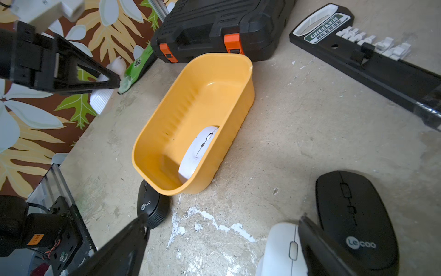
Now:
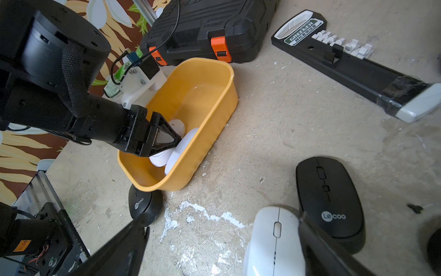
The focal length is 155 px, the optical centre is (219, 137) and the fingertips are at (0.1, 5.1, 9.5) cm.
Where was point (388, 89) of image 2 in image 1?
[430, 96]
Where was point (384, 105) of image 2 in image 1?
[423, 115]
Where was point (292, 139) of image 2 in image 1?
[311, 148]
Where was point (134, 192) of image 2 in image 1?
[143, 193]
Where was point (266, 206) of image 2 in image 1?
[281, 222]
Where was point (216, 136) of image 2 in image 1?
[231, 140]
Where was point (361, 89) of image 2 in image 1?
[395, 95]
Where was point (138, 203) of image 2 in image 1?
[145, 204]
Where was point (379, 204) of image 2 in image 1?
[415, 232]
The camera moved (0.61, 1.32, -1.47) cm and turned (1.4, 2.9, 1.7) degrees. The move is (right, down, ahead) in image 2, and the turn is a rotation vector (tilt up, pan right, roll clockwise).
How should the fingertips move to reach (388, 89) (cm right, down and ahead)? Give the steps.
Same point in image 1: (430, 96)
Lens distortion: small
Corrected for the turn = (430, 96) rotated by (-1.4, -2.9, -1.7) degrees = (407, 97)
Parallax in x = 407 - 388 = 19 px
Pixels from centre = 407 - 219 = 188 px
Depth = (focal length * move right - pixels from centre * move ahead) / parallax = (155 * 0.61 - 188 * (-1.47)) / 19 = (94.55 - (-276.36)) / 19 = 370.91 / 19 = 19.5 cm
Right of the camera ≈ 21.4 cm
Down from the camera ≈ -5.7 cm
From the fingertips = (right, down, depth) - fingertips = (21.4, -5.7, 19.5) - (0.1, 5.1, 9.5) = (21.3, -10.8, 10.0) cm
Between the fingers? no
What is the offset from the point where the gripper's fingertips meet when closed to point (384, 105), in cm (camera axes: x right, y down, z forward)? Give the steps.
Same point in image 1: (423, 115)
Lens distortion: small
Corrected for the turn = (423, 115) rotated by (-1.4, -2.9, -1.7) degrees = (402, 115)
Parallax in x = 402 - 384 = 18 px
Pixels from centre = 402 - 219 = 183 px
Depth = (focal length * move right - pixels from centre * move ahead) / parallax = (155 * 0.61 - 183 * (-1.47)) / 18 = (94.55 - (-269.01)) / 18 = 363.56 / 18 = 20.2 cm
Right of the camera ≈ 21.6 cm
Down from the camera ≈ -3.9 cm
From the fingertips = (right, down, depth) - fingertips = (21.6, -3.9, 20.2) - (0.1, 5.1, 9.5) = (21.5, -9.0, 10.7) cm
Between the fingers? no
